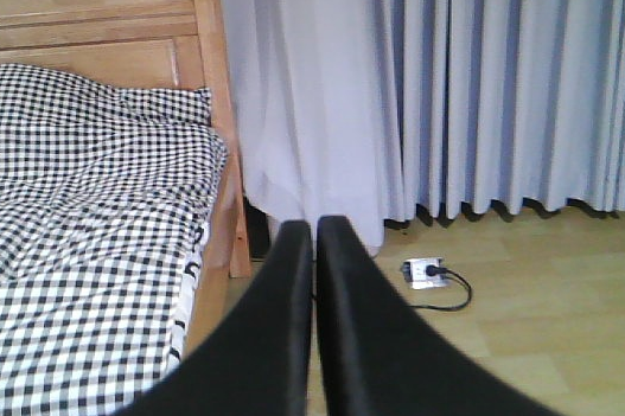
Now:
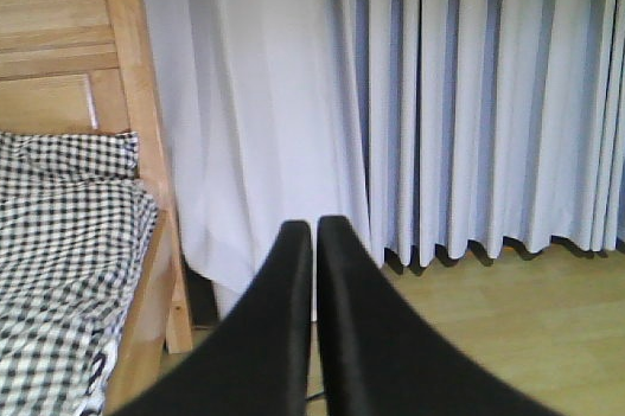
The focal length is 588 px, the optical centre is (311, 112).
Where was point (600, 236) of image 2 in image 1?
[612, 199]
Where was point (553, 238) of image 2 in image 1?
[569, 201]
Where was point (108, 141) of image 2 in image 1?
[188, 95]
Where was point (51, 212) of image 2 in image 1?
[149, 143]
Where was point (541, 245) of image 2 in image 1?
[558, 206]
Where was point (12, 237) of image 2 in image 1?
[120, 160]
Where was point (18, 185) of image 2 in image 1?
[121, 123]
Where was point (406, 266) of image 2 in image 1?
[435, 218]
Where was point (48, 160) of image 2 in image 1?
[141, 107]
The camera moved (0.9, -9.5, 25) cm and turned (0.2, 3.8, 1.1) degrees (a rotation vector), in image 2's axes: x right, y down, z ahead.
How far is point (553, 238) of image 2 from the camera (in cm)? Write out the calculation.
Match in image 1: (569, 201)
Lens distortion: small
Without the rotation = (569, 201) rotated by (-0.2, -3.8, -1.1) degrees = (525, 196)
Disparity in y = 196 − 238 = -42 px
Pixels from centre = 196 − 112 = 84 px
Depth = (focal length × move down − pixels from centre × move ahead) / disparity = (588 × (-9.5) − 84 × 25) / (-42) = (-5586 − 2100) / (-42) = -7686 / (-42) = 183.0 cm
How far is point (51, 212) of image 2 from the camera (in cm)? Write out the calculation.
Match in image 1: (149, 143)
Lens distortion: small
Without the rotation = (149, 143) rotated by (-0.2, -3.8, -1.1) degrees = (107, 149)
Disparity in y = 149 − 212 = -63 px
Pixels from centre = 149 − 112 = 37 px
Depth = (focal length × move down − pixels from centre × move ahead) / disparity = (588 × (-9.5) − 37 × 25) / (-63) = (-5586 − 925) / (-63) = -6511 / (-63) = 103.3 cm
